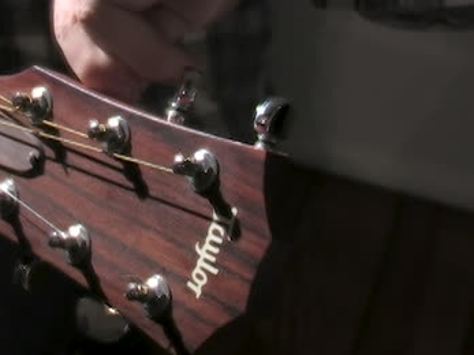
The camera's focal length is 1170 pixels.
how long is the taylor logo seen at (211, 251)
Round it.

5 cm.

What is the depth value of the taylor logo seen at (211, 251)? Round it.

58 cm.

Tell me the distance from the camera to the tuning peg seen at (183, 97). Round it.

60 cm.

